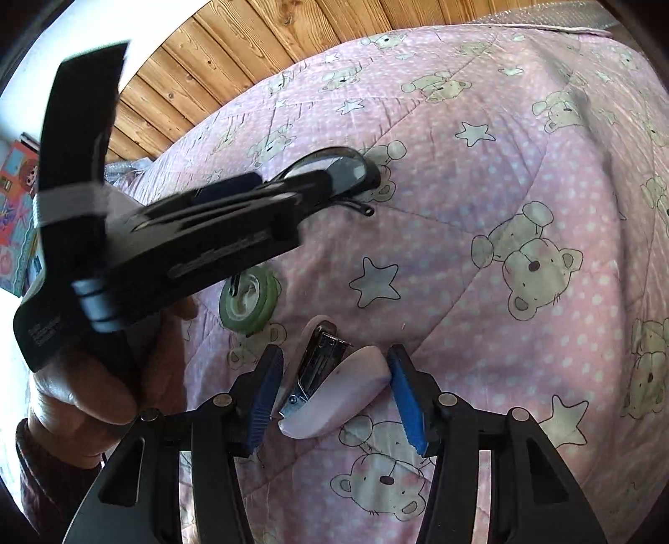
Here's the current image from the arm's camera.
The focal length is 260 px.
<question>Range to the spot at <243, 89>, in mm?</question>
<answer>370 mm</answer>
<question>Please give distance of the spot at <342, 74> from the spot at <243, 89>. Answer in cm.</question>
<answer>25.0 cm</answer>
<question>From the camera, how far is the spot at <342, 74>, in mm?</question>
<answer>244 mm</answer>
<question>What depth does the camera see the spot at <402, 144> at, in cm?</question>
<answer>16.4 cm</answer>
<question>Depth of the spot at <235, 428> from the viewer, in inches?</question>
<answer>2.6 in</answer>
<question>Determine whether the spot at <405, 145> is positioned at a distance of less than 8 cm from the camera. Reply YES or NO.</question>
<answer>NO</answer>
